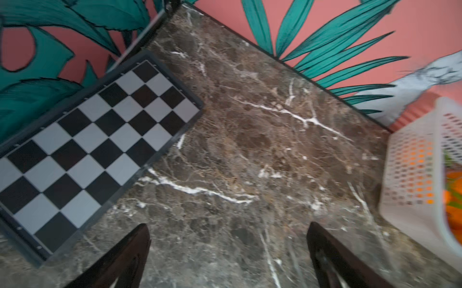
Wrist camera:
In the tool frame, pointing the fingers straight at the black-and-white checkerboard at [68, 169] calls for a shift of 18.3 cm left and 2.5 cm down.
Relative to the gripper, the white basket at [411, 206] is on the right.
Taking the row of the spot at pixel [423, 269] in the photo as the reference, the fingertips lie above it.
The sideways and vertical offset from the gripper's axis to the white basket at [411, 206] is 30.0 cm right and 12.2 cm down.
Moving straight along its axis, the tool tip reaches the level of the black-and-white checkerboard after 9.0 cm.
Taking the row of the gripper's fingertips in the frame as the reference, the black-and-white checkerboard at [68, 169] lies above it.
